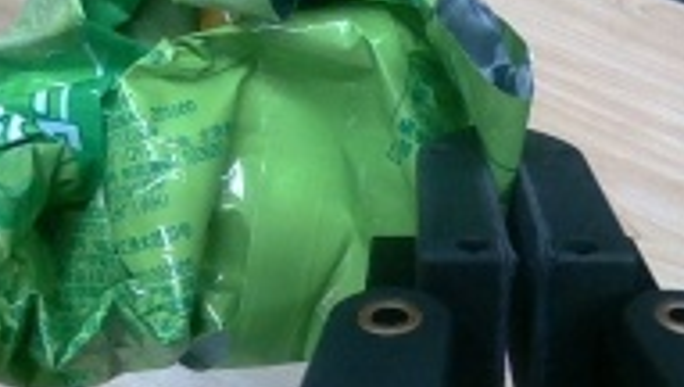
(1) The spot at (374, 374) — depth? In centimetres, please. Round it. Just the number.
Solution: 7
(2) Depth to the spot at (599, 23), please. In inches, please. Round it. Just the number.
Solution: 17
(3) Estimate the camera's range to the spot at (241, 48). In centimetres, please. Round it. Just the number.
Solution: 11
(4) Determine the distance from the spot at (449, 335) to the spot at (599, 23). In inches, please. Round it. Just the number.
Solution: 16
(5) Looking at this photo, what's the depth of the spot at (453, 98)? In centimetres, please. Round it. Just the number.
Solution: 11
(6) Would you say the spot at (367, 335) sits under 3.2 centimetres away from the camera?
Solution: No
